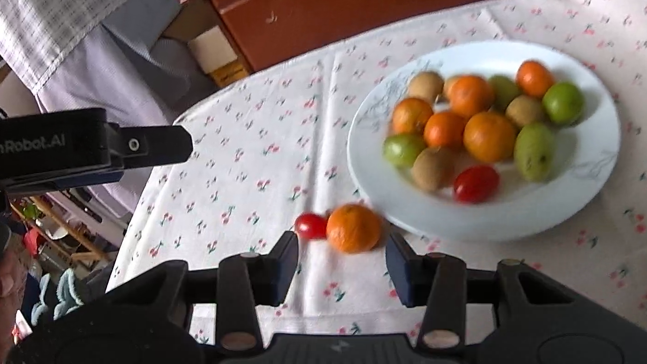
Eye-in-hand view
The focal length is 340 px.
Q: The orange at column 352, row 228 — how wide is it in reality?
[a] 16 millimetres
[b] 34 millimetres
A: b
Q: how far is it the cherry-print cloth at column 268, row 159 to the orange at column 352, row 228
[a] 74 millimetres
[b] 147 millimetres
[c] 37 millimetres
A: b
